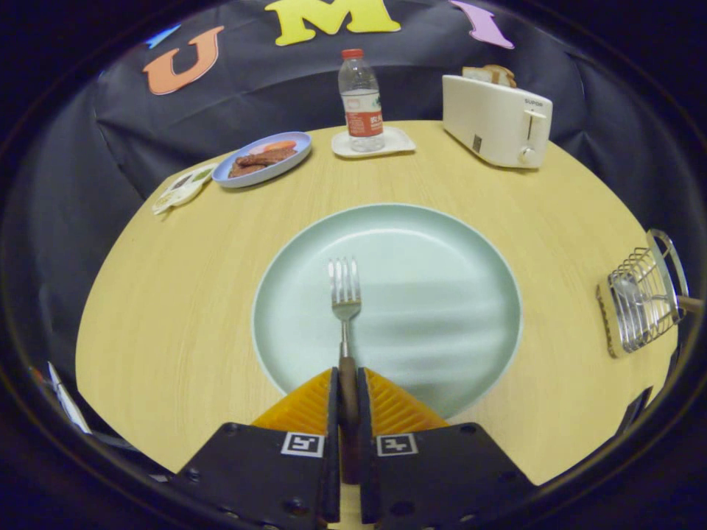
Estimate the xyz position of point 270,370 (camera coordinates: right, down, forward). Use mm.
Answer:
(-58, 85, 144)

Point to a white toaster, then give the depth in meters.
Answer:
(498,122), 0.230 meters

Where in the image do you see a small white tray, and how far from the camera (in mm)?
(389, 141), 387 mm

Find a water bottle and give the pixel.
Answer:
(360, 99)

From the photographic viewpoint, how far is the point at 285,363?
0.510 feet

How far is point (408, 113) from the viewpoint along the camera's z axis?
54.6 cm

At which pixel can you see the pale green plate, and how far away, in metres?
[434, 294], 0.185 metres

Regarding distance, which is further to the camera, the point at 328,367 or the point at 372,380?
the point at 328,367

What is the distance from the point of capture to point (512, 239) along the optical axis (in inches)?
8.44

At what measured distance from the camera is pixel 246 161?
0.370 m

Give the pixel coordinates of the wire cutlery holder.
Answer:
(640, 302)

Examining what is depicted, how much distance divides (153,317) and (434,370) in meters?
0.314

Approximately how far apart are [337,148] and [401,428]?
1.513ft

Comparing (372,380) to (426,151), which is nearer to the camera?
(372,380)

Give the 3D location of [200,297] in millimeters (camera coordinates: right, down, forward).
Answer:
(-168, 39, 220)

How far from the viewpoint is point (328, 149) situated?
416mm

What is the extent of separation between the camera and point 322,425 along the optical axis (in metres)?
0.076

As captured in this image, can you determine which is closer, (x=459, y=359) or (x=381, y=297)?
(x=459, y=359)

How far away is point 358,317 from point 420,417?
0.109 m

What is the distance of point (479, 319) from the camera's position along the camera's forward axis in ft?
0.531

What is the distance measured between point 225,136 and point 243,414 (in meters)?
0.805

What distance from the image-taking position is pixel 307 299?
7.75 inches

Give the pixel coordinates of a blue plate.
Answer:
(265, 164)
